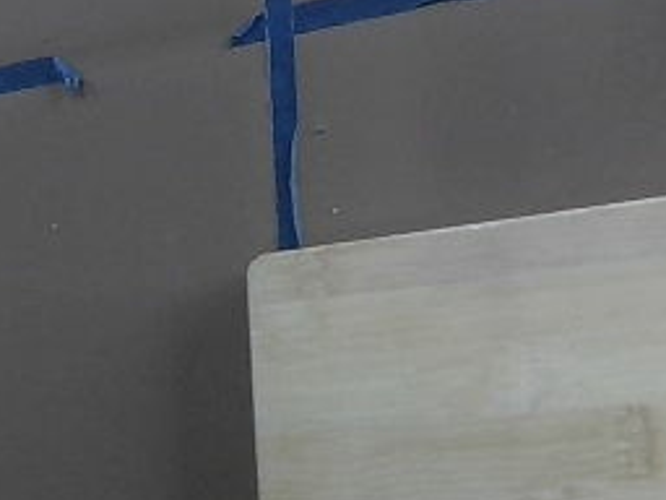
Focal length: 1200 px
Query: How far is the point at [97, 399] from me, looking through this camera? Roughly is fine.
Result: Approximately 42cm.
Query: Find which of the point at [409, 290] and the point at [110, 272] lies farther from the camera.
Result: That's the point at [110, 272].
Query: Can you estimate how far the point at [110, 272] is from the point at [97, 399]? Roughly is fine.
Result: About 4cm, straight-line.
Query: How far away does the point at [232, 217] sit from the point where this was shot? Roughly is fine.
Result: The depth is 40cm.
Query: What depth would a depth sensor at the camera report for the point at [253, 144]? Roughly is fine.
Result: Its depth is about 39cm.
Query: How far into the scene is the point at [48, 167], counting from the camera? Roughly is fine.
Result: 43cm or so.
Query: More than 61cm between the camera and the point at [238, 220]? (Y/N)
Result: N
